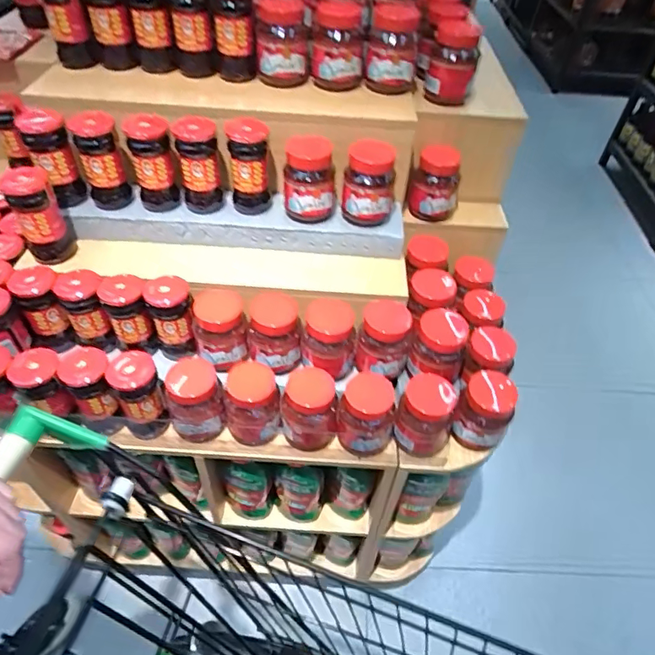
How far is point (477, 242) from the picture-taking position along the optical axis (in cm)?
96.5

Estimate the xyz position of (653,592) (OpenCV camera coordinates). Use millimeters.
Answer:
(906, 735, 1370)

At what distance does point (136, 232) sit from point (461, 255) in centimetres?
61.0

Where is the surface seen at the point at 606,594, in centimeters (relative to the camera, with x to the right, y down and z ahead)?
(75.8, 72.6, 134.0)

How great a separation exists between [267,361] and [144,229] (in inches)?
12.13

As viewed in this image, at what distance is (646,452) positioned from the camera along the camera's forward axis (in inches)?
66.69

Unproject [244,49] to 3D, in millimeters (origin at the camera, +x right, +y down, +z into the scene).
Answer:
(-136, -453, 804)

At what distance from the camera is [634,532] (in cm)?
153.0

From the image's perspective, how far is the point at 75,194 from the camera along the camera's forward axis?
0.833m

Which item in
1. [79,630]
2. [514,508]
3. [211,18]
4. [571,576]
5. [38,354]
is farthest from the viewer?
[514,508]

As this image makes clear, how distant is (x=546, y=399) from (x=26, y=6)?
1.866 m

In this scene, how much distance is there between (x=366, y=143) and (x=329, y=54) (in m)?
0.165

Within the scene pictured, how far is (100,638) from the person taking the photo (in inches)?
43.20

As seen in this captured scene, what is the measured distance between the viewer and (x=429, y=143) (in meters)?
0.908

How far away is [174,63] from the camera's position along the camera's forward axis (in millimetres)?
846

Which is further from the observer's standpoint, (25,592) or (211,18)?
(25,592)

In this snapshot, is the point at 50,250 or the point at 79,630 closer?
the point at 50,250

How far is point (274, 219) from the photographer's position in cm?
83.0

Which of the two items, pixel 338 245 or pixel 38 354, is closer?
pixel 38 354

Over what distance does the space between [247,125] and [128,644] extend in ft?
3.714

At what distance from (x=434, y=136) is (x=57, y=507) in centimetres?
100.6

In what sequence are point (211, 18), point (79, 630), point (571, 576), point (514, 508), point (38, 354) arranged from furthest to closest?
point (514, 508) → point (571, 576) → point (79, 630) → point (211, 18) → point (38, 354)

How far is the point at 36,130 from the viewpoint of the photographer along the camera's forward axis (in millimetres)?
743
